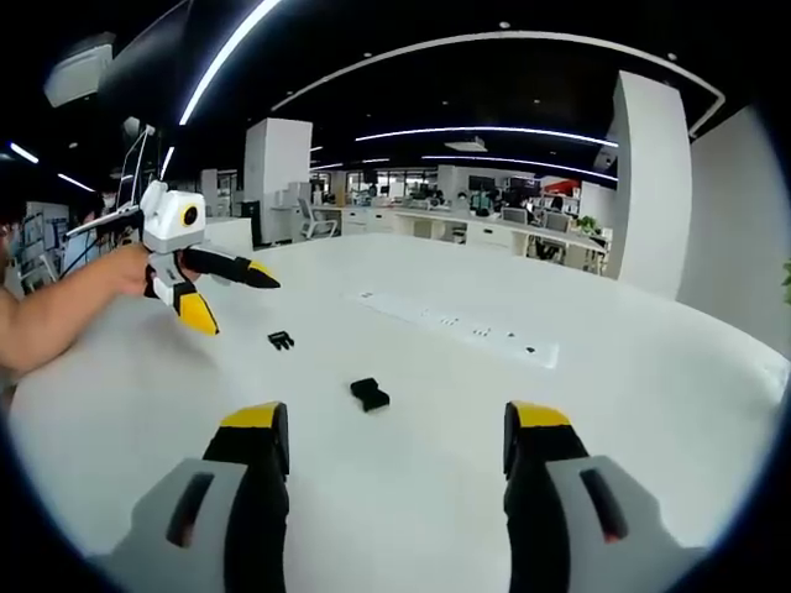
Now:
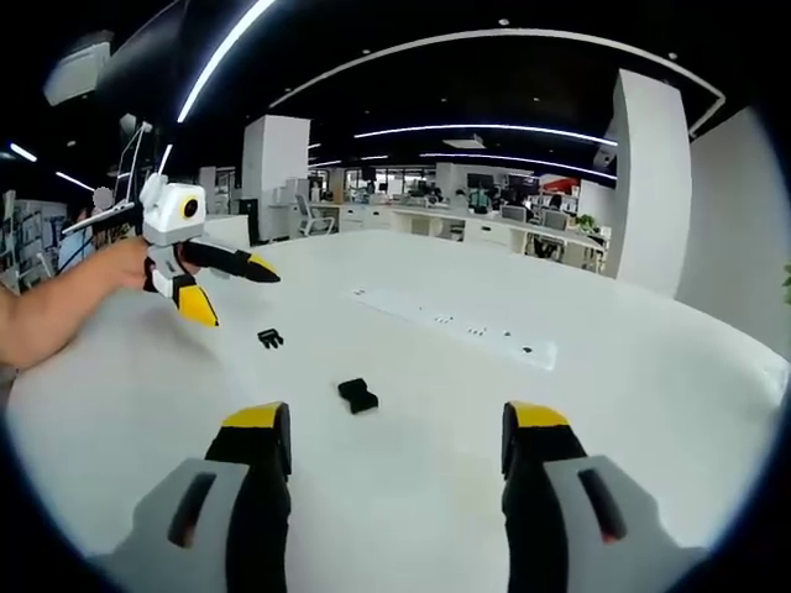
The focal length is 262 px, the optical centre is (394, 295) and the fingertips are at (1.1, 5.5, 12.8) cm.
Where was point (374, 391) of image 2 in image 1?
[384, 390]
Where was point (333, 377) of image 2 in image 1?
[343, 377]
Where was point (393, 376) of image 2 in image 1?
[401, 376]
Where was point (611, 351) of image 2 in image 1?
[611, 351]
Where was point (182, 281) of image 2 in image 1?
[182, 288]
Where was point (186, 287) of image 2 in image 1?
[186, 294]
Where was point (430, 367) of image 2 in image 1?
[436, 368]
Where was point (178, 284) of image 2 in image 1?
[179, 292]
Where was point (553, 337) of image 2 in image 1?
[556, 340]
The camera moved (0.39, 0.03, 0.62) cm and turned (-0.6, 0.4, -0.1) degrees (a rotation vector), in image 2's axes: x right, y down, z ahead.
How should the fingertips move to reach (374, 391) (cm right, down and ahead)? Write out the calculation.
In image 1: (384, 390)
Lens distortion: small
Without the rotation = (384, 390) rotated by (0.6, -0.4, 0.1) degrees = (382, 387)
Shift in x = 382 − 374 = 8 px, too small to triangulate
Estimated depth ≈ 18.2 cm
Right of the camera ≈ -1.5 cm
Down from the camera ≈ 7.1 cm
Offset = (right, down, depth) − fingertips = (-1.5, 7.1, 18.2) − (1.1, 5.5, 12.8) = (-2.6, 1.6, 5.4) cm
Between the fingers? no
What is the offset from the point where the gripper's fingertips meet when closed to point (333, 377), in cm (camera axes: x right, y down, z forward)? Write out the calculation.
In image 1: (343, 377)
Lens distortion: small
Without the rotation = (343, 377) rotated by (0.6, -0.4, 0.1) degrees = (341, 374)
Shift in x = 341 − 333 = 8 px, too small to triangulate
Estimated depth ≈ 19.3 cm
Right of the camera ≈ -4.8 cm
Down from the camera ≈ 6.4 cm
Offset = (right, down, depth) − fingertips = (-4.8, 6.4, 19.3) − (1.1, 5.5, 12.8) = (-5.9, 0.9, 6.5) cm
Between the fingers? no
